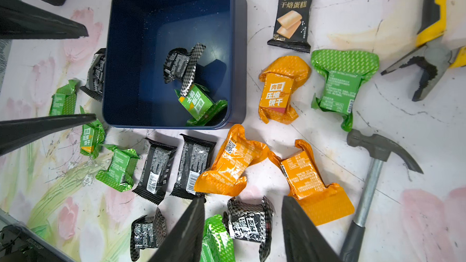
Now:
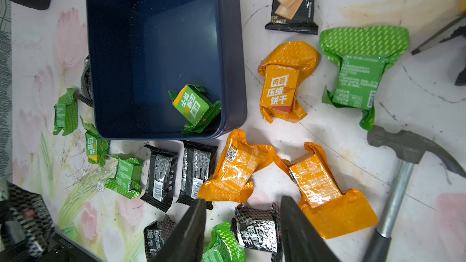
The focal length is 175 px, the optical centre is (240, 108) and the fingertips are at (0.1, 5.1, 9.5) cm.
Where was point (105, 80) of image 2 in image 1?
[116, 72]
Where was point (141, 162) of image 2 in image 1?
[138, 155]
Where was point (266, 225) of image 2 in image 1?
[256, 216]
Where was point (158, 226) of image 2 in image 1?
[147, 221]
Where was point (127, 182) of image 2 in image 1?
[121, 174]
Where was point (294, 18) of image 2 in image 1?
[292, 37]
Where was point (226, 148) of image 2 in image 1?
[226, 141]
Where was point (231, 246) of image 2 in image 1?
[220, 239]
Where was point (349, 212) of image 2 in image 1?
[331, 204]
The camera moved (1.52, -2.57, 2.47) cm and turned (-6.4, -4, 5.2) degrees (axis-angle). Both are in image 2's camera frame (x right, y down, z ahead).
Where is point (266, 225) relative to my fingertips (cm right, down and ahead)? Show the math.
Match in image 1: (256, 216)
Lens distortion: small
Corrected for the turn = (256, 216) rotated by (6.4, 4, -5.2) degrees = (276, 189)
Parallax in y = 189 − 225 = -36 px
Pixels from centre = 189 − 108 = 81 px
Depth = (focal length × move down − pixels from centre × move ahead) / parallax = (175 × (-2.57) − 81 × 2.47) / (-36) = (-449.75 − 200.07) / (-36) = -649.82 / (-36) = 18.1 cm
Right of the camera ≈ 2.6 cm
Down from the camera ≈ 11.3 cm
Offset = (right, down, depth) − fingertips = (2.6, 11.3, 18.1) − (0.1, 5.1, 9.5) = (2.5, 6.2, 8.6) cm
Would closing now pinch that exact spot? no
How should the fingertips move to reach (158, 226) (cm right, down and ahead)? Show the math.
Match in image 1: (147, 221)
Lens distortion: small
Corrected for the turn = (147, 221) rotated by (6.4, 4, -5.2) degrees = (176, 199)
Parallax in y = 199 − 226 = -27 px
Pixels from centre = 199 − 108 = 91 px
Depth = (focal length × move down − pixels from centre × move ahead) / parallax = (175 × (-2.57) − 91 × 2.47) / (-27) = (-449.75 − 224.77) / (-27) = -674.52 / (-27) = 25.0 cm
Right of the camera ≈ -11.8 cm
Down from the camera ≈ 15.8 cm
Offset = (right, down, depth) − fingertips = (-11.8, 15.8, 25.0) − (0.1, 5.1, 9.5) = (-11.9, 10.7, 15.5) cm
Would closing now pinch that exact spot? no
